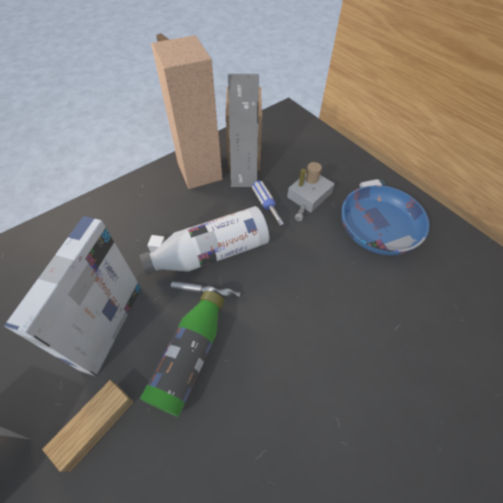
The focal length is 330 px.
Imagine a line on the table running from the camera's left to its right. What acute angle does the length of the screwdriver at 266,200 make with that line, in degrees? 66
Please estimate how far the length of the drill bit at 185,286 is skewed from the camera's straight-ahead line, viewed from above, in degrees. 82
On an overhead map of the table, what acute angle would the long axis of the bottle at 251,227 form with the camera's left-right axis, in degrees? 24
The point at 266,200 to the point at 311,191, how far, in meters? 0.076
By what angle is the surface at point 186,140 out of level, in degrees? 90
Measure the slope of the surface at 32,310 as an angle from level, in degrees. 1
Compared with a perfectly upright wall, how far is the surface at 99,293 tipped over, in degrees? 0
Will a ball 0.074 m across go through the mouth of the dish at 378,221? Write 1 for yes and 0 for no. 1
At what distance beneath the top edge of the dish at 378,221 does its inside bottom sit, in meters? 0.022
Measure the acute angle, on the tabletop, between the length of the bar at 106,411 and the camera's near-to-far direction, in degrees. 37
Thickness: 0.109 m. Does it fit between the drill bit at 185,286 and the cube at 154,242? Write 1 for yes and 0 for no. 0
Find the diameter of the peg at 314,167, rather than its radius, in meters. 0.022
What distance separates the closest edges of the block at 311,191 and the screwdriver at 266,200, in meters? 0.029
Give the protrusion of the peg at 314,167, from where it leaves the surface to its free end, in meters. 0.027
